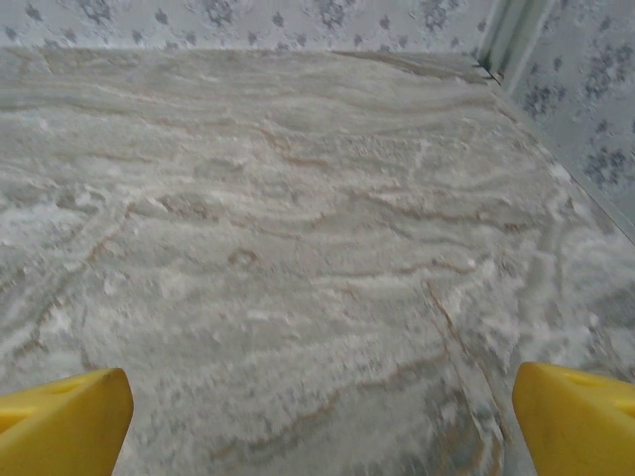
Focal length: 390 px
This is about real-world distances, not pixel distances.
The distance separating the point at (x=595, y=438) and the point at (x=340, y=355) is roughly 4 in.
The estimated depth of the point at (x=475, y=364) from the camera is 7 in.
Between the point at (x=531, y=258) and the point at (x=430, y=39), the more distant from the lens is the point at (x=430, y=39).
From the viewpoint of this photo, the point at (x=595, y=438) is 3 in away.
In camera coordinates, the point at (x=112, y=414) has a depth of 3 in.
